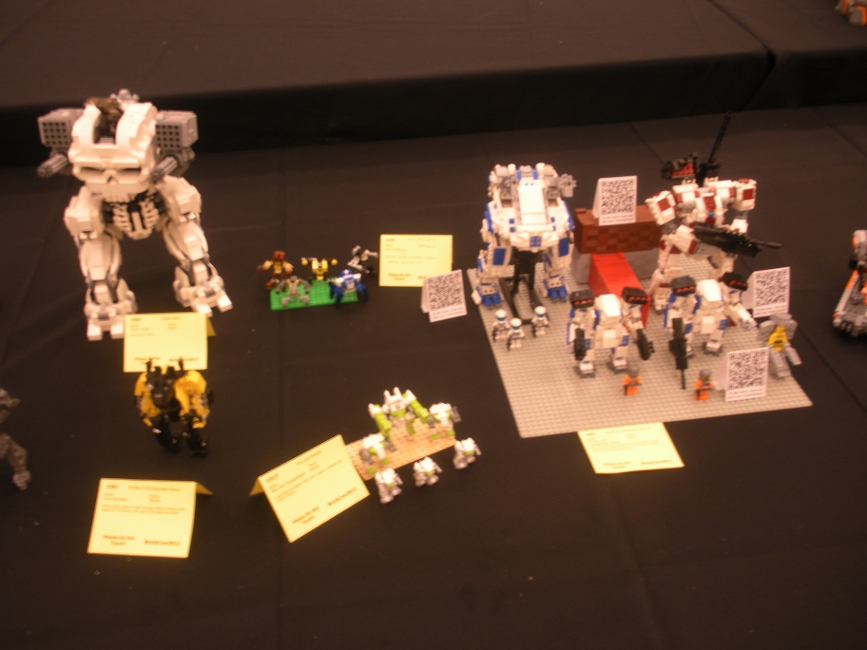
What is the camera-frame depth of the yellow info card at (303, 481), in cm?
102.7
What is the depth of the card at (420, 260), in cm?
139.4
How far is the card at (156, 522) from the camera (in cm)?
99.9
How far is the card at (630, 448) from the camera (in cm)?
109.6
